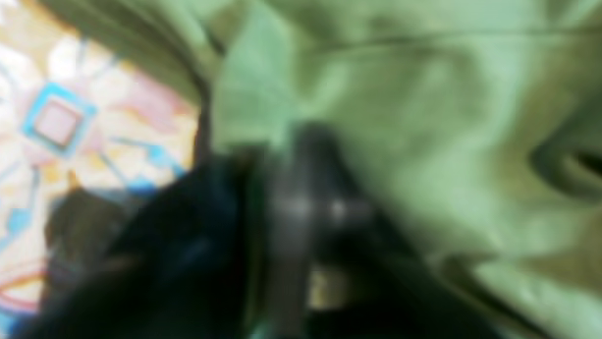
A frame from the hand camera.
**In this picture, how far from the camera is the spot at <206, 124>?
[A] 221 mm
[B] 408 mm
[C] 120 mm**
[C]

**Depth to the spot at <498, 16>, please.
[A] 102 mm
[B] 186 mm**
[A]

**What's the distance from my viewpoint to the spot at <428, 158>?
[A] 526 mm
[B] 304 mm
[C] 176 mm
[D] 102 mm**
[D]

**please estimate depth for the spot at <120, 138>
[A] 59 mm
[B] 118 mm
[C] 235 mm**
[B]

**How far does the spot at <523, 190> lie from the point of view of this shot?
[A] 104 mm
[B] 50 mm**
[A]

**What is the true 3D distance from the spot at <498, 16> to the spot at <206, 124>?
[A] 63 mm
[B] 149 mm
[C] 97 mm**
[A]

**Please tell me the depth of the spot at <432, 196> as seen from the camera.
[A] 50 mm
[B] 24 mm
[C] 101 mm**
[C]

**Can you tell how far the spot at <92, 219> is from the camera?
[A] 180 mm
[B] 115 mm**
[B]

